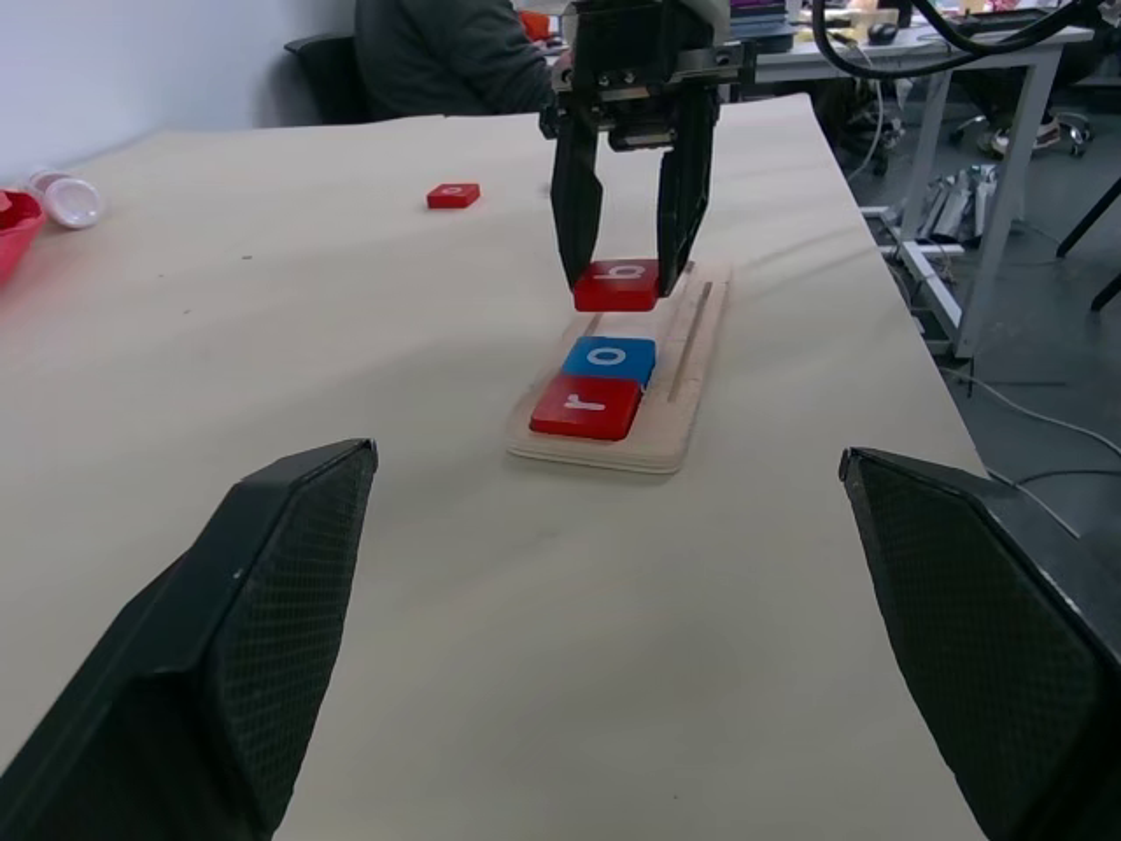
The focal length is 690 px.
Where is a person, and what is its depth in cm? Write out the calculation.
Position in the image: (445, 53)
Edge pixels: (358, 59), (545, 59)
Apparent span = 545 - 358 = 187 px
Physical span: about 26.1 cm
Depth = focal length * physical span / apparent span = 690 * 26.1 / 187 = 96.3 cm
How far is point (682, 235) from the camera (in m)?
0.248
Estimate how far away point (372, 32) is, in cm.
92.0
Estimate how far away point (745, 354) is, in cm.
28.6
